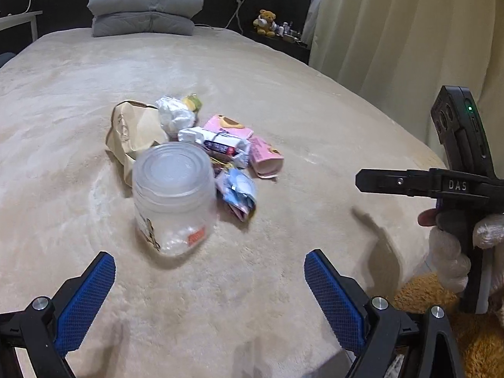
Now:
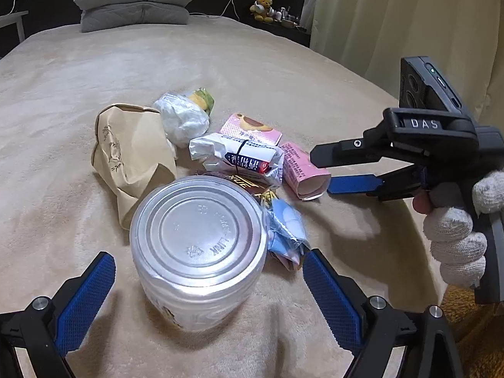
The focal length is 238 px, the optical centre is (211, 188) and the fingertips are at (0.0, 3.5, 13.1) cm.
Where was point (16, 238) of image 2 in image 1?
[44, 189]
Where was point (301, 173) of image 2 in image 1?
[259, 156]
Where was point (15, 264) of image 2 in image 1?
[41, 206]
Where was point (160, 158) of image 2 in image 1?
[155, 138]
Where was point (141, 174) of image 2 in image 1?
[141, 146]
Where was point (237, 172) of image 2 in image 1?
[212, 155]
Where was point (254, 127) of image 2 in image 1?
[231, 125]
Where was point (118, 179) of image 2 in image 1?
[126, 148]
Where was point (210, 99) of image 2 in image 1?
[199, 102]
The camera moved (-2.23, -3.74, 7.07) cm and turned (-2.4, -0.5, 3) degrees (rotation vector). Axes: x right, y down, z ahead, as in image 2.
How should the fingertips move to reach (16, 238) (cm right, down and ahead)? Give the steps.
In image 1: (44, 189)
Lens distortion: too large to triangulate
Depth ≈ 13.6 cm
Right of the camera ≈ -15.2 cm
Down from the camera ≈ 3.9 cm
Offset = (right, down, depth) − fingertips = (-15.2, 3.9, 13.6) − (0.0, 3.5, 13.1) = (-15.2, 0.4, 0.5) cm
If I closed now, would that point be between the fingertips? no
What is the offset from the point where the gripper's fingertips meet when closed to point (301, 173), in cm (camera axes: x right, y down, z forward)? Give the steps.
In image 1: (259, 156)
Lens distortion: too large to triangulate
Depth ≈ 19.8 cm
Right of the camera ≈ 7.9 cm
Down from the camera ≈ -1.3 cm
Offset = (right, down, depth) − fingertips = (7.9, -1.3, 19.8) − (0.0, 3.5, 13.1) = (7.9, -4.8, 6.7) cm
If I closed now, would that point be between the fingertips? no
